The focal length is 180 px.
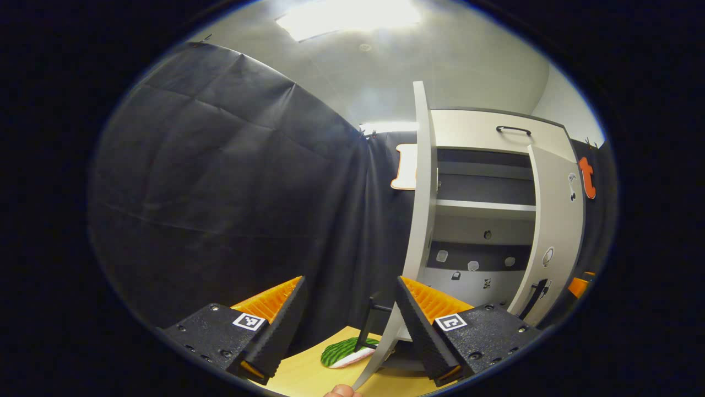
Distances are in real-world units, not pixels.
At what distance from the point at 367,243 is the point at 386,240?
0.129 m

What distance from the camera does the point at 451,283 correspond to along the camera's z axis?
0.557 meters

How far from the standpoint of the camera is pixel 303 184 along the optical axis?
688 millimetres

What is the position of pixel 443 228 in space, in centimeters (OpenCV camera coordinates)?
(35.6, 12.0, 61.3)

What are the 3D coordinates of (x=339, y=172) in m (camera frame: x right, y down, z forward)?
(-0.067, -0.176, 0.929)

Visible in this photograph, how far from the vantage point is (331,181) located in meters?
0.864

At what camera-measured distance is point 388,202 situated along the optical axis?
1.122m

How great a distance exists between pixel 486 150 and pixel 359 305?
1.150m

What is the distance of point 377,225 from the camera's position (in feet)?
3.593

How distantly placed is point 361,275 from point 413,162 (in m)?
0.871

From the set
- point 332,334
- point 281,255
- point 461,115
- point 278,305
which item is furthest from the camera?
point 332,334

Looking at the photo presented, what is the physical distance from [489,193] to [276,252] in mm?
852

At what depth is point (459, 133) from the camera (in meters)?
0.395

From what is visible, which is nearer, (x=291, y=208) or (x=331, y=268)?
(x=291, y=208)

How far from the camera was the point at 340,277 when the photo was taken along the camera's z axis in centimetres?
93.3

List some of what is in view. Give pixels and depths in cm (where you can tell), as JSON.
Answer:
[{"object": "shoe cabinet", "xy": [484, 129], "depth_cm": 35.7}, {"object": "table", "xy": [303, 375]}]

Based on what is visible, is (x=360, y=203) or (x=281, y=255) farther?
(x=360, y=203)

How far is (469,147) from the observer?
37.6 centimetres
